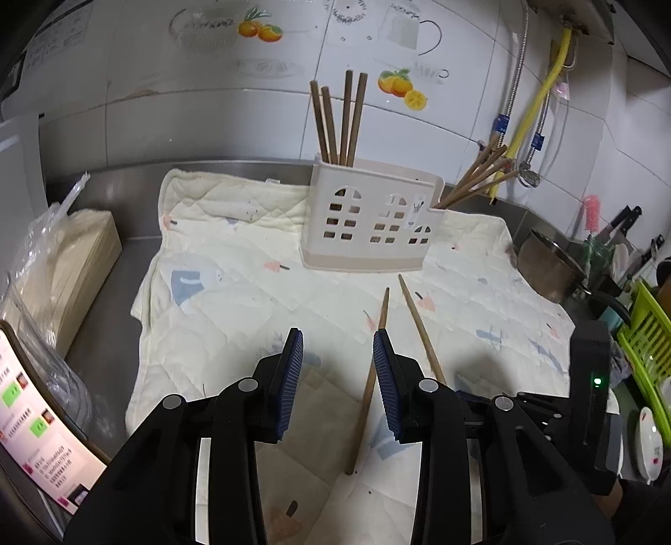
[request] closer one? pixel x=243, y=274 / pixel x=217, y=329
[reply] pixel x=217, y=329
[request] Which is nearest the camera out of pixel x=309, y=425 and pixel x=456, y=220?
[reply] pixel x=309, y=425
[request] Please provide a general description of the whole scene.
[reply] A pale quilted cloth is spread over a grey metal surface in front of a wall of white tiles decorated with fruit and jugs. A white perforated holder containing wooden sticks stands on the cloth, and two more sticks lie in front of it. Black gripper jaws extend into the foreground, with a metal pot and a bright green basket to the right and a lit screen to the left.
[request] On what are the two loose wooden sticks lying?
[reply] On the white quilted cloth
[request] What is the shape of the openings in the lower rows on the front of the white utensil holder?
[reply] The openings in the lower rows are roughly rectangular.
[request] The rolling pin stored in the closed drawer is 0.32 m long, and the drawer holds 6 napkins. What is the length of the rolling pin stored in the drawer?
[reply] The rolling pin is 0.32 m long.
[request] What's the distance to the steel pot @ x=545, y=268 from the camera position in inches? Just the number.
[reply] 15.8
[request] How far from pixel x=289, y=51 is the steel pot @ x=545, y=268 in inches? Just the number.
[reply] 23.4
